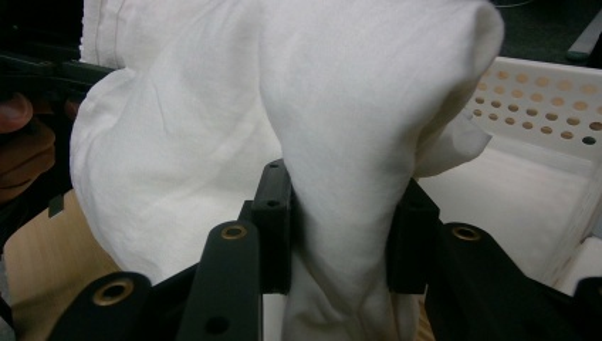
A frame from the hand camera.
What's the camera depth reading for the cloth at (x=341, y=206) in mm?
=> about 75 mm
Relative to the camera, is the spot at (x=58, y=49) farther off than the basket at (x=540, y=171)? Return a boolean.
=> false
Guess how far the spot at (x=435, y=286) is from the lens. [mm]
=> about 71 mm
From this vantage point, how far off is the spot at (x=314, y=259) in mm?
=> about 81 mm
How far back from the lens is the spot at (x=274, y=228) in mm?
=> about 72 mm
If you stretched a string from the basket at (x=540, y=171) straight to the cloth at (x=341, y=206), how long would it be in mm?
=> about 290 mm
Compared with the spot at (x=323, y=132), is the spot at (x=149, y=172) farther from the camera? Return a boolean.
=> true
